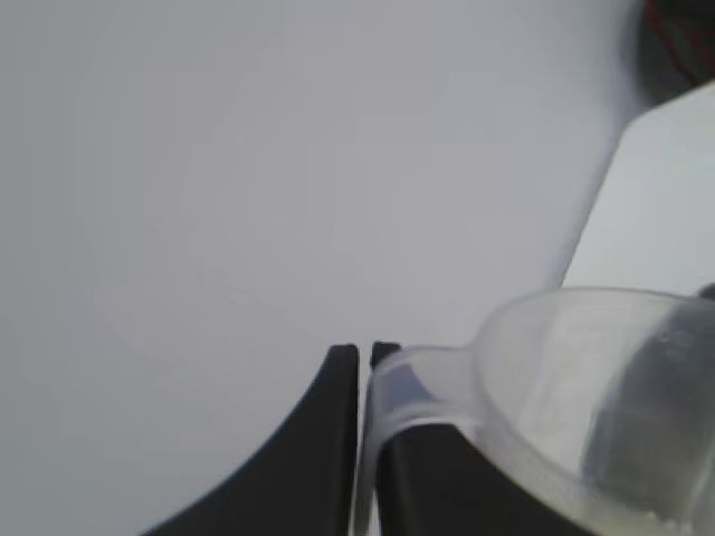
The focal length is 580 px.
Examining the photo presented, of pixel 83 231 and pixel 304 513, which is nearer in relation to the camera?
pixel 304 513

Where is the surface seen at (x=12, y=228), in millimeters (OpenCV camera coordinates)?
(-203, -13, 334)

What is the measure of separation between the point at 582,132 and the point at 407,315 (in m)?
0.344

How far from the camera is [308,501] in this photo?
0.066 meters

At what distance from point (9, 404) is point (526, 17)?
616 mm

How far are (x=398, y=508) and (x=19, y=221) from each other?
1.123ft

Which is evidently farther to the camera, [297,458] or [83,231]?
[83,231]

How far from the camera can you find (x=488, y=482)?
72 millimetres

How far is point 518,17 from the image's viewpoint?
0.648 metres

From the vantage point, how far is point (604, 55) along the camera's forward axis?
0.723 metres

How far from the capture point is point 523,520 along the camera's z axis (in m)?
0.063

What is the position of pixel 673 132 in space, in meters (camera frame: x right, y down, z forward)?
(0.334, -0.129, 0.630)

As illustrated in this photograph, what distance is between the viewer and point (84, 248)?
0.348 meters

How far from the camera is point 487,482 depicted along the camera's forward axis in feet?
0.237

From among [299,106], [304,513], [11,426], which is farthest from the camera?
[299,106]

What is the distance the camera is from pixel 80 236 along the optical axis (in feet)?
1.146

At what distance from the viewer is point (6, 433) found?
11.89 inches

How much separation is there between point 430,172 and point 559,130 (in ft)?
0.662

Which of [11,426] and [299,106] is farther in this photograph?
[299,106]

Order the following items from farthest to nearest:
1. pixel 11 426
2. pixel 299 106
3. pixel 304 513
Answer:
1. pixel 299 106
2. pixel 11 426
3. pixel 304 513

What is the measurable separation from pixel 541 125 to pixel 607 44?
0.210 metres

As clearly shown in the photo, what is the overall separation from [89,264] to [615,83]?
0.635 meters

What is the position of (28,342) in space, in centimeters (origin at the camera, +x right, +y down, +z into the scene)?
(-18.5, 5.0, 31.8)
